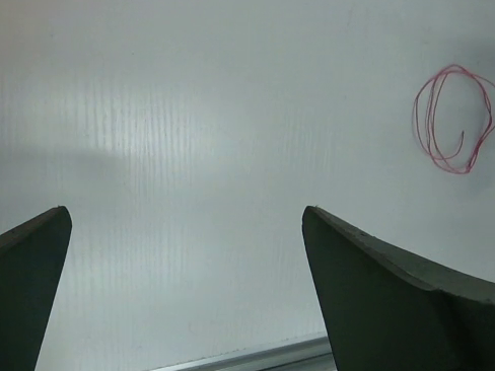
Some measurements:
To find the red coil in a copy of this photo flipped top-to-bottom, should you look on the right or left? Return JSON.
Answer: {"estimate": "right"}
Is the red coil most distant from the left or right edge of the photo? Return JSON.
Answer: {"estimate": "left"}
